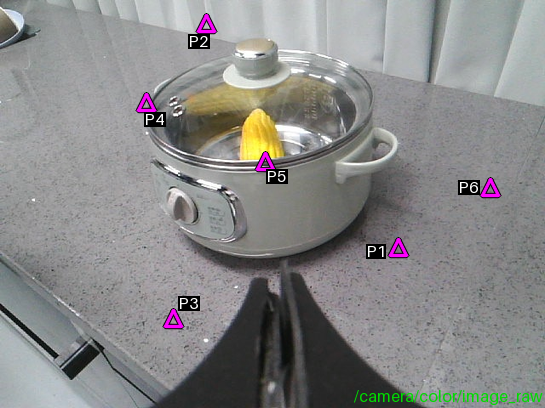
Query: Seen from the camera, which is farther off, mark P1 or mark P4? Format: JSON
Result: {"value": "mark P4"}
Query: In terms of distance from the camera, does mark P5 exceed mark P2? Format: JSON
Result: {"value": false}
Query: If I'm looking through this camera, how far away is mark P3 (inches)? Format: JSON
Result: {"value_in": 16.1}
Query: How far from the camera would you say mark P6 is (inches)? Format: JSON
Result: {"value_in": 20.4}
